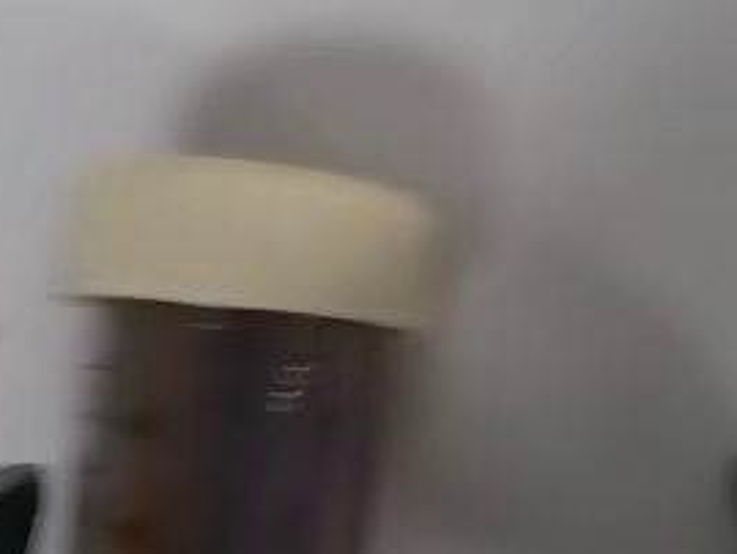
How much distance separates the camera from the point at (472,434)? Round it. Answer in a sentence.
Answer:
The depth is 11 centimeters.
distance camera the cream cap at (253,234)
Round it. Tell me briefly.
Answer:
Estimated at 9 centimeters.
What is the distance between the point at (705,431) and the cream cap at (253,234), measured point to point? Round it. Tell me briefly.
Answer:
Estimated: 5 centimeters.
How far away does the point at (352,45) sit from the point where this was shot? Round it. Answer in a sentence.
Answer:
I'd estimate 11 centimeters.
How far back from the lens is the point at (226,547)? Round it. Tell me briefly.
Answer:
Estimated at 9 centimeters.
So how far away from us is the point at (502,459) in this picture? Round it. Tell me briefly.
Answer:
Around 11 centimeters.
